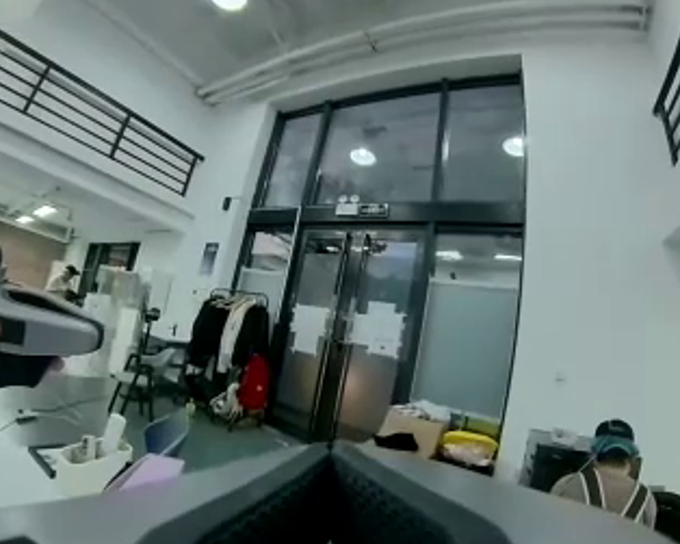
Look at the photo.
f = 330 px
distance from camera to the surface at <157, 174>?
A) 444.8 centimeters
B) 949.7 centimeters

A)

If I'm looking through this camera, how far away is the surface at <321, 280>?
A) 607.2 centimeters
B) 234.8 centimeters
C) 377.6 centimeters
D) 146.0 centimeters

C)

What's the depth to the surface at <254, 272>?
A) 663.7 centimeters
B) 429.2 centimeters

B)

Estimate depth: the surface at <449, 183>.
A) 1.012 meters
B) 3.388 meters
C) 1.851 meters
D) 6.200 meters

B)

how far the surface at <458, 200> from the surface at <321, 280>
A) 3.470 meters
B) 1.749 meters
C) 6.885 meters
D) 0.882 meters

B)

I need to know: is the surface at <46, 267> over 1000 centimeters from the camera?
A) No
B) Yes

A)

